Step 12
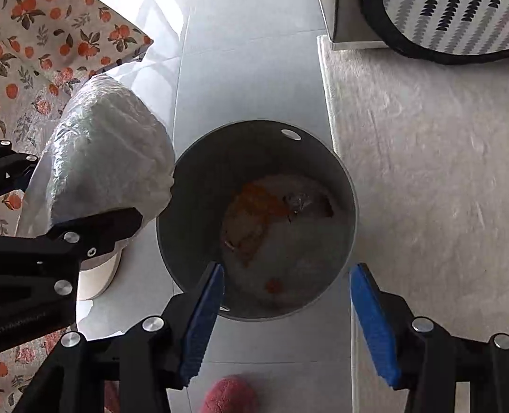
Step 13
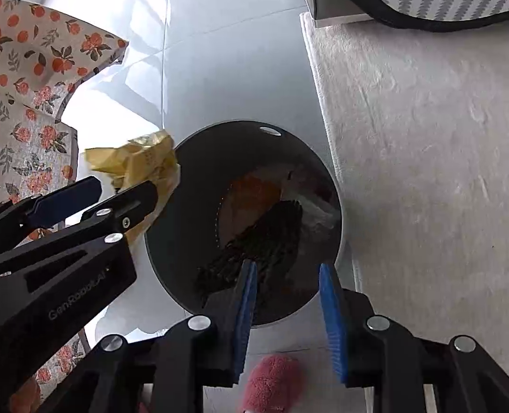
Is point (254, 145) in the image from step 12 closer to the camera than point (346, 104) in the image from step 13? yes
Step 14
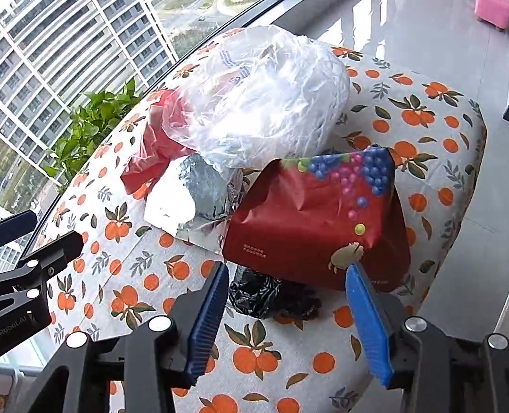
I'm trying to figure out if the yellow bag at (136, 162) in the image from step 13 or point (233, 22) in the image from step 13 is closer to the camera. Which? the yellow bag at (136, 162) in the image from step 13
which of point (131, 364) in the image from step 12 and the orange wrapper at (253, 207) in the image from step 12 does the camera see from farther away the orange wrapper at (253, 207) in the image from step 12
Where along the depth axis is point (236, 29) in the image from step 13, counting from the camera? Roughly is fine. 64 centimetres
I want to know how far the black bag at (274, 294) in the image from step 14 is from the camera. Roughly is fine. 23 centimetres
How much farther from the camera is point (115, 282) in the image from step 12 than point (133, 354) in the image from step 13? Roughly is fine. 57 centimetres
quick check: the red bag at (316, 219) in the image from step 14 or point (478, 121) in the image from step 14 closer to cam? the red bag at (316, 219) in the image from step 14
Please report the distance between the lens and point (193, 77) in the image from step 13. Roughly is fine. 65 centimetres
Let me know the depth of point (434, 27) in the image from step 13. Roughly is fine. 44 centimetres
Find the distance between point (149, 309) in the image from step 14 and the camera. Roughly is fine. 29 centimetres
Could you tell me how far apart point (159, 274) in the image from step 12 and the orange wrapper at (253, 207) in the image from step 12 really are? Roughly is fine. 27 centimetres
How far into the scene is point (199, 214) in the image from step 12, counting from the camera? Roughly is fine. 42 centimetres
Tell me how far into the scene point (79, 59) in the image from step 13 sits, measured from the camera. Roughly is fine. 40 centimetres
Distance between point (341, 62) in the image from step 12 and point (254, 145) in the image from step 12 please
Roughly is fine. 41 centimetres
